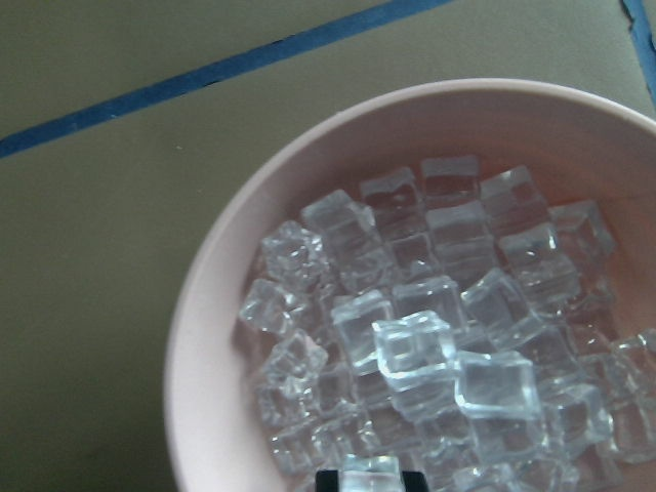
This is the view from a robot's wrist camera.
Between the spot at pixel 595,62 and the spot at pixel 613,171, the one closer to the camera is the spot at pixel 613,171.
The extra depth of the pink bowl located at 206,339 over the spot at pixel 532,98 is 2.3 centimeters.
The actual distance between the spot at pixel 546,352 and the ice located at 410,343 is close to 5.4 centimeters.
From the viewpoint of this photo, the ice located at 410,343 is 18.2 centimeters away.
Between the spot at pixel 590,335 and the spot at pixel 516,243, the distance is 5.0 centimeters.
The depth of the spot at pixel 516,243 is 18.6 centimeters.
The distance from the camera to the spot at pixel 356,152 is 17.0 centimeters.
